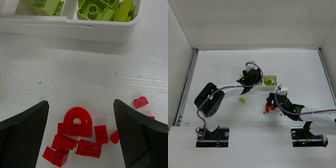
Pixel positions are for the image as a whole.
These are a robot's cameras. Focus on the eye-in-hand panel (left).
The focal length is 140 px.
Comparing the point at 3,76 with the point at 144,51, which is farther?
the point at 3,76

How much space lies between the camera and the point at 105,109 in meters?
0.201

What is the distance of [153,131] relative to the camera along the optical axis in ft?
0.210

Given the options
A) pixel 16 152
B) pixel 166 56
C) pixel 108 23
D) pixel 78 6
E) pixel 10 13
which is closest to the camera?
pixel 16 152

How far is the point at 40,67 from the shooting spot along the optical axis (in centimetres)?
24.4

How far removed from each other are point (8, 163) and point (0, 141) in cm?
1.6

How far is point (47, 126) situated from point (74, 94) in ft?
0.221

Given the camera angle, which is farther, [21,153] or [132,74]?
[132,74]

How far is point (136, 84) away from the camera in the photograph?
0.641 feet

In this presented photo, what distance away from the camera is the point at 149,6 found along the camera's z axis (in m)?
0.210

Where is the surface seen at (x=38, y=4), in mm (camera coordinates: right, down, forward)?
(-69, -121, 211)

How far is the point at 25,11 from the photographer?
0.239 meters

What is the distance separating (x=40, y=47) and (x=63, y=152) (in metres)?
0.182

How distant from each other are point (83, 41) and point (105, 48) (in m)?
0.039

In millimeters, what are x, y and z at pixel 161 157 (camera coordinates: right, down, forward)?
(34, 32, 60)

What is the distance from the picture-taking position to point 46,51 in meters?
0.248

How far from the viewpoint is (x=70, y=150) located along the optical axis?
20.4 cm
